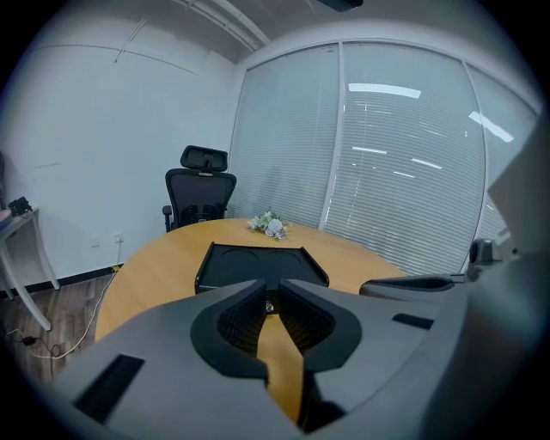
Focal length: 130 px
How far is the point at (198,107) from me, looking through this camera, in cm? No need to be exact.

99 centimetres or so.

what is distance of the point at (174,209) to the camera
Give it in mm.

Looks like 830 millimetres.

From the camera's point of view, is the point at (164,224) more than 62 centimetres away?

Yes.

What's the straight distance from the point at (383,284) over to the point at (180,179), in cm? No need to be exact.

Approximately 102 centimetres.

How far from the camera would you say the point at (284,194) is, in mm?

Maybe 1025 millimetres.

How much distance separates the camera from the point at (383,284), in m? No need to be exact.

Around 0.09 metres.

